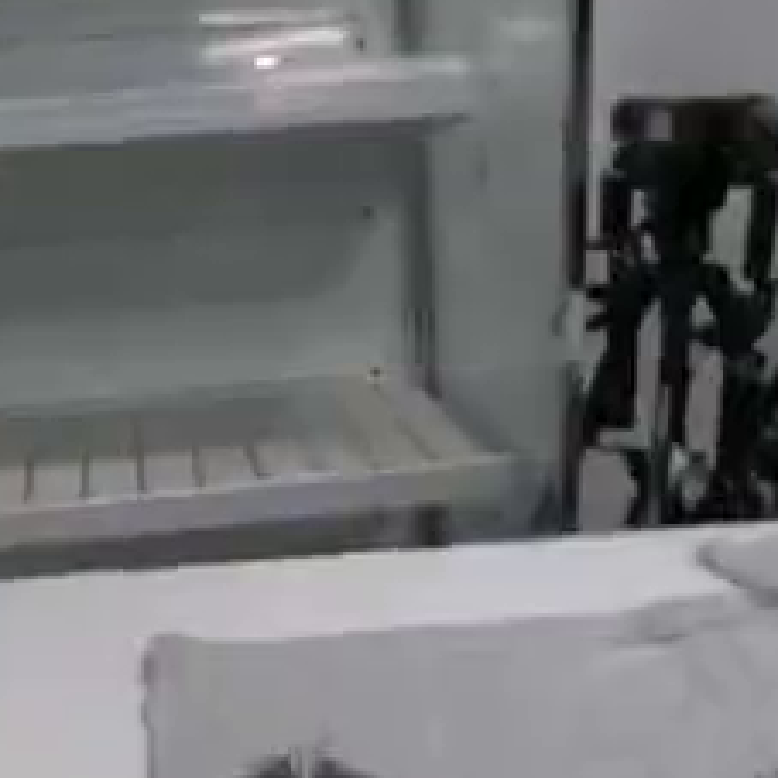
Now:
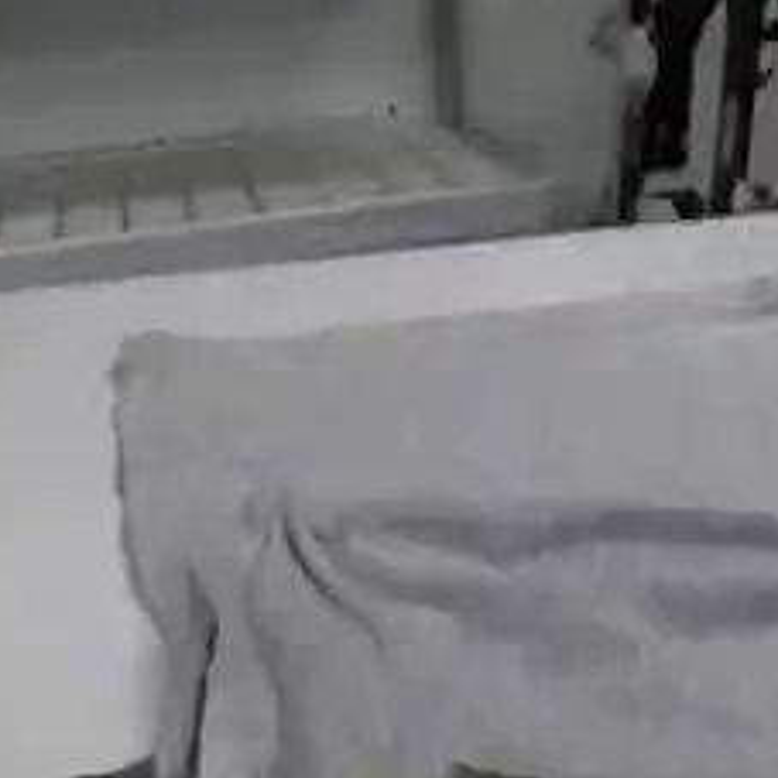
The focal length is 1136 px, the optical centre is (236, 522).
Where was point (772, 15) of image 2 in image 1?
[700, 316]
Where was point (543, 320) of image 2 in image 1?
[476, 635]
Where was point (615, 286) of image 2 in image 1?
[537, 600]
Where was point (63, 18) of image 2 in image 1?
[93, 289]
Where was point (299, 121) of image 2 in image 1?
[295, 377]
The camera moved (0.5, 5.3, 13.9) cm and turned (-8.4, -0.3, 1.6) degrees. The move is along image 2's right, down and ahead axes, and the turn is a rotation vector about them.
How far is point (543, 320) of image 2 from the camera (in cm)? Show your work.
Match in image 1: (476, 635)
Lens distortion: small
Corrected for the turn = (476, 635) rotated by (8.4, 0.3, -1.6) degrees = (482, 461)
Disparity in y = 461 - 320 = 141 px
Pixels from centre = 461 - 522 = -61 px
Depth = (focal length · move down - pixels from centre · move ahead) / disparity = (1136 · 5.3 - (-61) · 13.9) / 141 = (6020.8 - (-847.9)) / 141 = 6868.7 / 141 = 48.7 cm
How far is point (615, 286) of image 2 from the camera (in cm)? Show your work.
Match in image 1: (537, 600)
Lens distortion: small
Corrected for the turn = (537, 600) rotated by (8.4, 0.3, -1.6) degrees = (543, 425)
Disparity in y = 425 - 286 = 139 px
Pixels from centre = 425 - 522 = -97 px
Depth = (focal length · move down - pixels from centre · move ahead) / disparity = (1136 · 5.3 - (-97) · 13.9) / 139 = (6020.8 - (-1348.3)) / 139 = 7369.1 / 139 = 53.0 cm
